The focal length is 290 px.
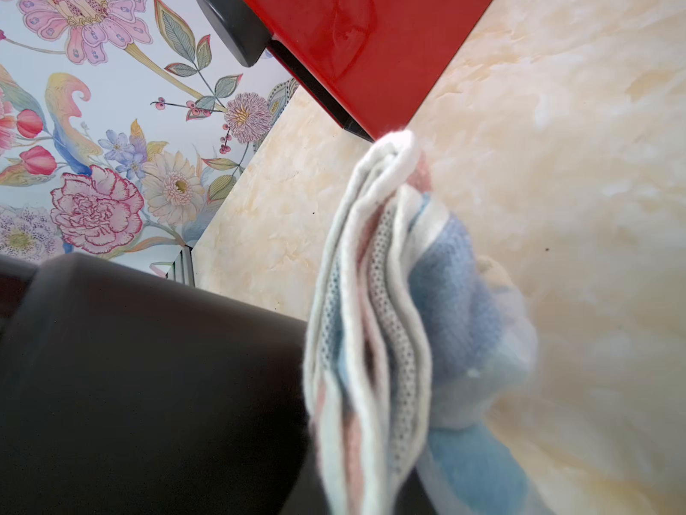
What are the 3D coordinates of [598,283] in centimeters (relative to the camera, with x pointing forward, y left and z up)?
(14.3, -13.1, -1.2)

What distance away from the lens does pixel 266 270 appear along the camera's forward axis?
373 mm

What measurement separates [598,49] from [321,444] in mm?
265

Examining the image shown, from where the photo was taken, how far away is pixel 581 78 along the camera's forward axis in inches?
7.08

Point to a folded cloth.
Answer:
(397, 313)

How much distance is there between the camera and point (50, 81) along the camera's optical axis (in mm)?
431

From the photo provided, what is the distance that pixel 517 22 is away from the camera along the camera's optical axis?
22.9 cm

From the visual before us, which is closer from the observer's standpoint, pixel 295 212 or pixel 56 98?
pixel 295 212

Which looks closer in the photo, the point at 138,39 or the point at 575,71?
the point at 575,71

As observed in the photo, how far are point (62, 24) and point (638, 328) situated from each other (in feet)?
2.256

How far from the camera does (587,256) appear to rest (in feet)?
0.490

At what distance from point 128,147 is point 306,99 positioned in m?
0.325

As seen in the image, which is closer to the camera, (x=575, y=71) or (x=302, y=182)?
(x=575, y=71)

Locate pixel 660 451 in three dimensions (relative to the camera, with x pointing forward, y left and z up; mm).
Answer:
(114, -129, -73)

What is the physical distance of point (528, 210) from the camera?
0.177 meters

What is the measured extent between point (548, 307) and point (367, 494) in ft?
0.480

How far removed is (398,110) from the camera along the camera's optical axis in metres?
0.279

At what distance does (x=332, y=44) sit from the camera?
0.761 ft
